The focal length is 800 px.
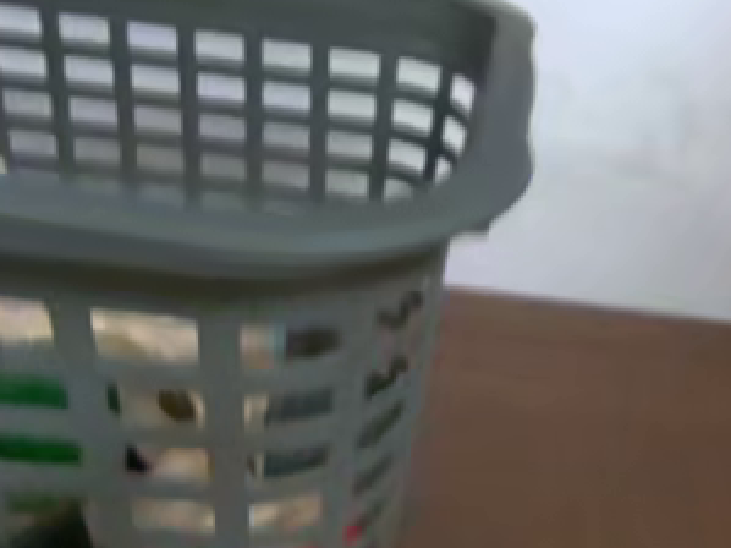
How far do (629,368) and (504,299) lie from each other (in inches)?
5.02

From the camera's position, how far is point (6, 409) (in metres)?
0.233

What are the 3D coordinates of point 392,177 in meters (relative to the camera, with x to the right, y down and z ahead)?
(0.017, -0.055, 0.456)

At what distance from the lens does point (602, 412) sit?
21.62 inches

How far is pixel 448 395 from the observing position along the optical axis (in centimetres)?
56.4

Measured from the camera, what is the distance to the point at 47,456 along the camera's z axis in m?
0.253

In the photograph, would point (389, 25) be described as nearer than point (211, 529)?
No

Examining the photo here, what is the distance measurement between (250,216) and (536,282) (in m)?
0.529

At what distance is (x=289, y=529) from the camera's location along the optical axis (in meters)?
0.260

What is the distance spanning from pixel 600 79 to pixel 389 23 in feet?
0.732

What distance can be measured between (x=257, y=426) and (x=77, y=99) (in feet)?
1.014

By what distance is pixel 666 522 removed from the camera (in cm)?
46.0

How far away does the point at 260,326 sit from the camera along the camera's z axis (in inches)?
8.16

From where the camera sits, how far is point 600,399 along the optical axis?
22.05 inches

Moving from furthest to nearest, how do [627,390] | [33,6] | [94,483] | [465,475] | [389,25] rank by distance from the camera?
[627,390] > [465,475] > [33,6] > [389,25] > [94,483]

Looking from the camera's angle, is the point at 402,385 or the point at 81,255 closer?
the point at 81,255

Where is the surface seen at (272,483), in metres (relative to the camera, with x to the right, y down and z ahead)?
(-0.026, 0.061, 0.244)

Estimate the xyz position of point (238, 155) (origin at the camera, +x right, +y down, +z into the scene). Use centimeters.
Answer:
(-6.9, -6.7, 47.0)

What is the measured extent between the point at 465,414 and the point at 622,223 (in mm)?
216

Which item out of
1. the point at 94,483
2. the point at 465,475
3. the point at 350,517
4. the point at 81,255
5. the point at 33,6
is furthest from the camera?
the point at 465,475

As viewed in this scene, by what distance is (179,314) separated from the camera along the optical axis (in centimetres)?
20.4

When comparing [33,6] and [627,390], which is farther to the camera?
[627,390]

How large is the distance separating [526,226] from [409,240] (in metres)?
0.489
